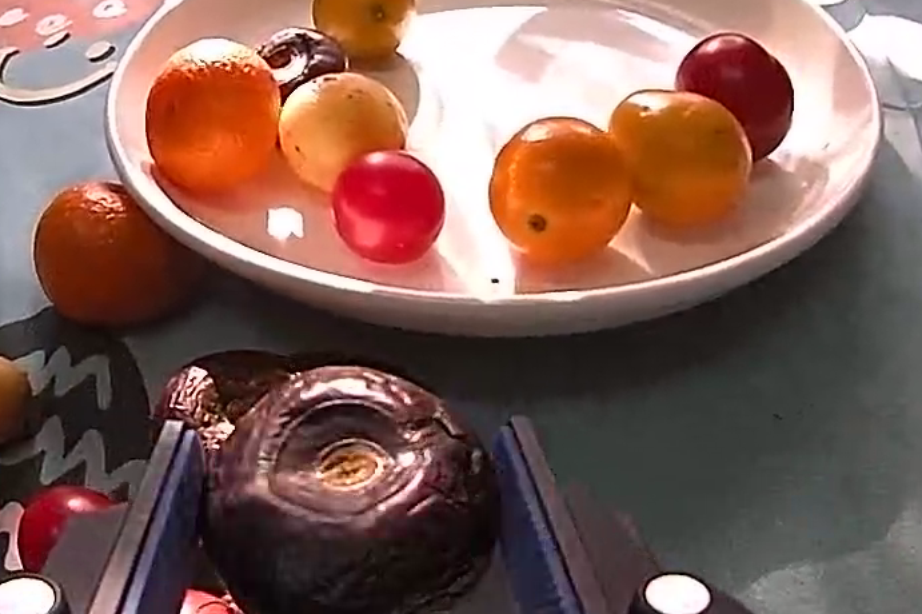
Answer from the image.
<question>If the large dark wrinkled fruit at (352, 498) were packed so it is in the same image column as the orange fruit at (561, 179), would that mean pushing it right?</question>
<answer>yes</answer>
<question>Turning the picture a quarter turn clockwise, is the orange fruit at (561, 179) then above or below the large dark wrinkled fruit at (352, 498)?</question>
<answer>below</answer>
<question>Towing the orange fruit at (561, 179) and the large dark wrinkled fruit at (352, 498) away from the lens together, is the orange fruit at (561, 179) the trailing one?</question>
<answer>no</answer>
